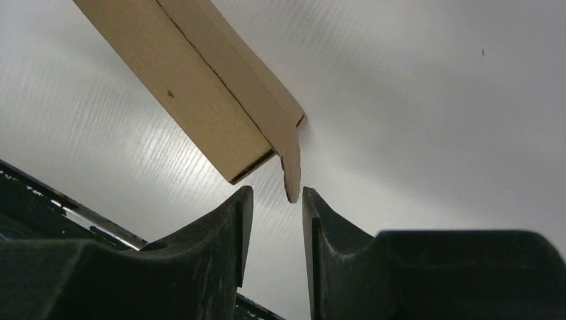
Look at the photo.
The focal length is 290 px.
Horizontal alignment with the box seen at (x=232, y=107) requires moving which way, left or right? left
Project the fingertip-to-box seen at (x=232, y=107) vector onto the approach axis: how long is it? about 1.9 inches
